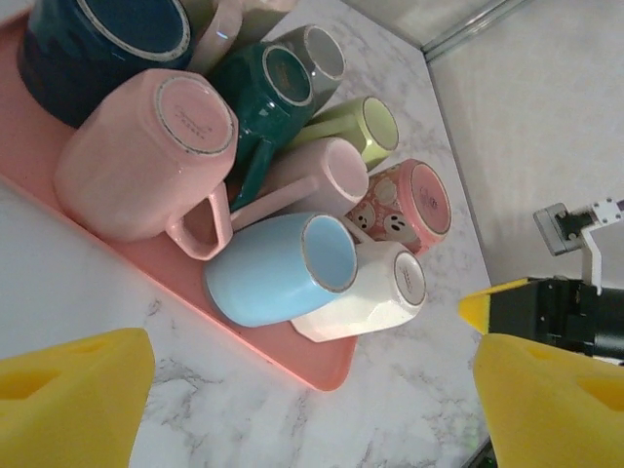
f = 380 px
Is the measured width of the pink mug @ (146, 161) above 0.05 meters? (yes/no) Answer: Yes
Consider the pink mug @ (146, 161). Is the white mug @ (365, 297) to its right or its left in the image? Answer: Right
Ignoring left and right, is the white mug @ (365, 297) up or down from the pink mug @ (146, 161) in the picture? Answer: Down
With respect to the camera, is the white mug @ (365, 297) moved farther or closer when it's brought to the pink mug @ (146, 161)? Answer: Closer
